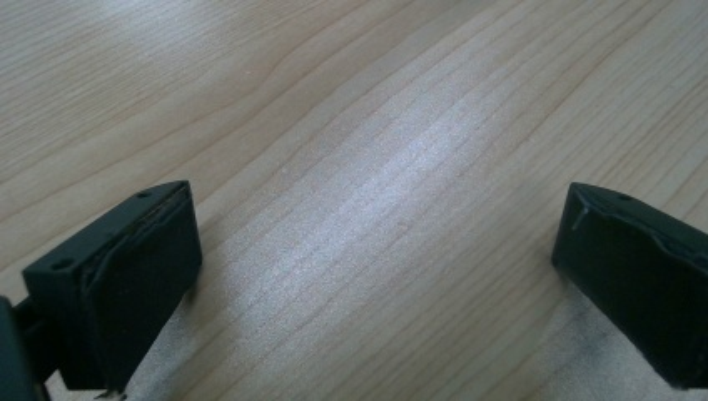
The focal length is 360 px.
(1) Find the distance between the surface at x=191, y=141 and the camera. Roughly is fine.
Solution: 11 cm
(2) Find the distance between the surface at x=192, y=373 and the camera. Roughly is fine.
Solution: 9 cm
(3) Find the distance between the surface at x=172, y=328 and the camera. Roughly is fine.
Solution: 9 cm
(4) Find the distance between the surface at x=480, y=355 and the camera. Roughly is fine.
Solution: 9 cm
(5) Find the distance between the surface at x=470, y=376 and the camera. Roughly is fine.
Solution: 9 cm
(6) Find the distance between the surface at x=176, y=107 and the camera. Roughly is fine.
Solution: 12 cm
